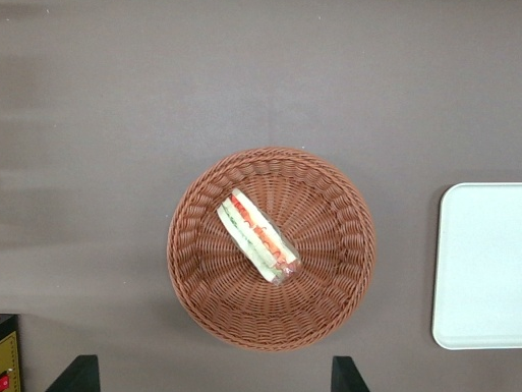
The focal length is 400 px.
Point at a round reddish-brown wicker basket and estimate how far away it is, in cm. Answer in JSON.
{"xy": [195, 282], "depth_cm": 58.7}
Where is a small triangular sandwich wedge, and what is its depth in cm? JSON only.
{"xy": [257, 235], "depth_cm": 54.2}
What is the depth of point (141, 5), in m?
0.555
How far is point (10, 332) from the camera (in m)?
0.600
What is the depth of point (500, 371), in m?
0.647
